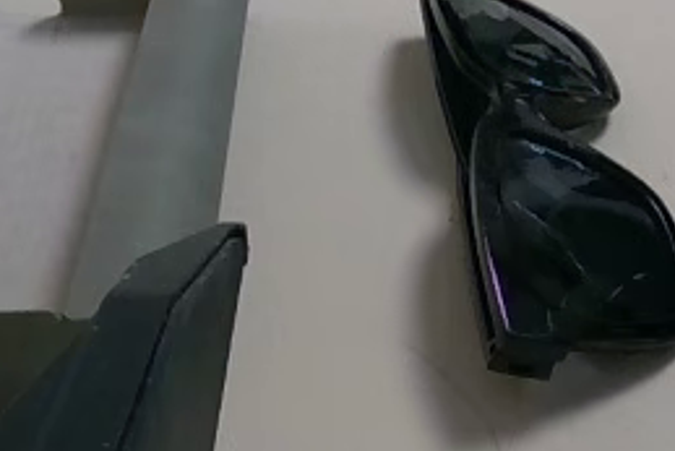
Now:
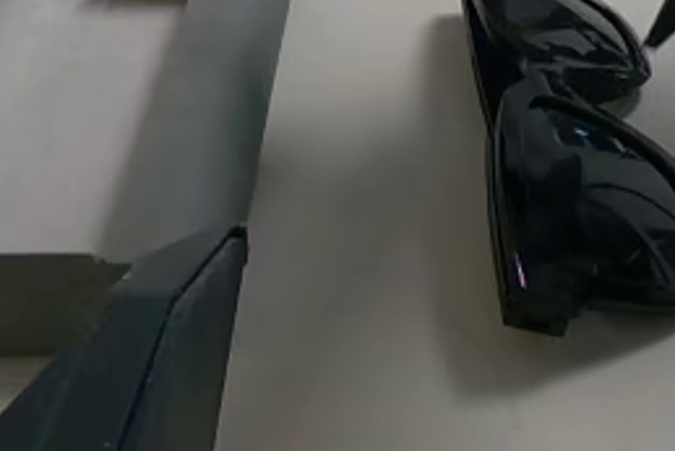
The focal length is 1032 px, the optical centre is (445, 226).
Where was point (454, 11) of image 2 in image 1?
[417, 36]
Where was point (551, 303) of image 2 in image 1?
[535, 346]
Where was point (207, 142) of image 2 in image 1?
[169, 183]
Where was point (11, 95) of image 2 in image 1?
out of view
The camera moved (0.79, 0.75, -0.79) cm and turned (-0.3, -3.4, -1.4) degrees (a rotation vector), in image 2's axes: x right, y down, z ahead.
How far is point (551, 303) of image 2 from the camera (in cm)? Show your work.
Same point in image 1: (535, 346)
Lens distortion: small
Corrected for the turn = (535, 346) rotated by (0.3, 3.4, 1.4) degrees = (594, 344)
Disparity in x = 594 - 551 = 43 px
Pixels from centre = 594 - 445 = 149 px
Depth = (focal length * move right - pixels from centre * move ahead) / disparity = (1032 * 0.79 - 149 * (-0.79)) / 43 = (815.28 - (-117.71)) / 43 = 932.99 / 43 = 21.7 cm
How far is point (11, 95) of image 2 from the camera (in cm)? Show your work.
Same point in image 1: out of view, so can't triangulate
Estimated depth ≈ 28.7 cm
